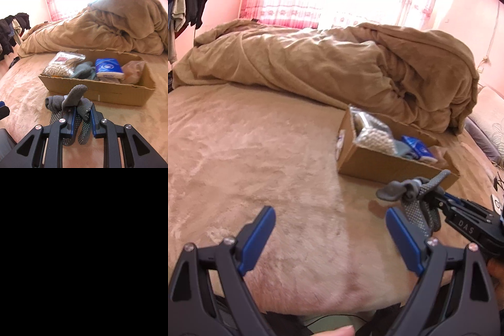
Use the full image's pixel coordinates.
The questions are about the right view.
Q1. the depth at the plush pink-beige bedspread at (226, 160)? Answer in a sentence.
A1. The plush pink-beige bedspread at (226, 160) sits 0.208 m from the camera.

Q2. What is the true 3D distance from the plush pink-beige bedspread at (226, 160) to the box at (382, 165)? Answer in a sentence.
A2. Measured point to point, the plush pink-beige bedspread at (226, 160) and the box at (382, 165) are 0.241 m apart.

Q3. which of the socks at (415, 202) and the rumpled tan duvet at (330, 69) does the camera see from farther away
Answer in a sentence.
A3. Given the socks at (415, 202) and the rumpled tan duvet at (330, 69), the farther one from the lens is the rumpled tan duvet.

